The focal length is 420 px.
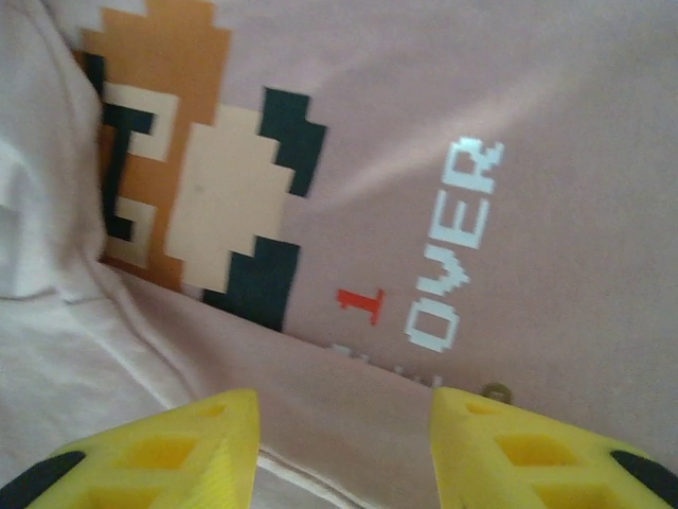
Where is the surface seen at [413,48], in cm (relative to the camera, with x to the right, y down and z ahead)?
(1.9, -5.4, 11.0)

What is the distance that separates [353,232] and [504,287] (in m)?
0.043

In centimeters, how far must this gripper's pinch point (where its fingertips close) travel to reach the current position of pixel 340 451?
3.8

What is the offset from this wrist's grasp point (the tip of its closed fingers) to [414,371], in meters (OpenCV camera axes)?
(0.020, -0.001, 0.023)

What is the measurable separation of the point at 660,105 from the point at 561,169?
25 mm

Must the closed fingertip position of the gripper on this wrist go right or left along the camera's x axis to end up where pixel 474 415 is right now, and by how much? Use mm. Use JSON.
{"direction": "right", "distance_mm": 24}

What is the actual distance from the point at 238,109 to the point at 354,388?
8.9 centimetres

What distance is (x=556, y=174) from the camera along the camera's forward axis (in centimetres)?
10.3

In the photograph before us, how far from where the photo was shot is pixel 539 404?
108mm

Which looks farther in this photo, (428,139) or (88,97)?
(88,97)

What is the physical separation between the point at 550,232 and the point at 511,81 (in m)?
0.040

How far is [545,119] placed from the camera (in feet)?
0.338

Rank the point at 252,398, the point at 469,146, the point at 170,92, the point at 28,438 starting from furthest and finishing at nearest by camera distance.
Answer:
the point at 28,438 > the point at 170,92 > the point at 469,146 > the point at 252,398

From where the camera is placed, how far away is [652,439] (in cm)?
10.2

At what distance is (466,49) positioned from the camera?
0.106 meters

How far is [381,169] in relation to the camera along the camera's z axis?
0.114 metres

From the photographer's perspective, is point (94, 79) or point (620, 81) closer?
point (620, 81)

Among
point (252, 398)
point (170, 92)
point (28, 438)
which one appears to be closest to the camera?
point (252, 398)

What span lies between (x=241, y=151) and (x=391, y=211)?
4.9 cm

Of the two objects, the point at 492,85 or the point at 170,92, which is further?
the point at 170,92

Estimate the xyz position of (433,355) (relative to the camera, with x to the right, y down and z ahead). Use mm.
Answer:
(25, 29, 114)

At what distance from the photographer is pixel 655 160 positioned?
3.85 inches

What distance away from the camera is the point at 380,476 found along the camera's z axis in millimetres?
120

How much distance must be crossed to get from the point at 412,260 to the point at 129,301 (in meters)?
0.093

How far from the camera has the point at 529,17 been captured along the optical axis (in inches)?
4.03

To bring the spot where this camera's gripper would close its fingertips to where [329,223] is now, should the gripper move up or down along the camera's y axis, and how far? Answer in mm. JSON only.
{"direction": "up", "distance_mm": 43}

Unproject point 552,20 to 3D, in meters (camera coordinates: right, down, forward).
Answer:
(0.052, -0.057, 0.101)
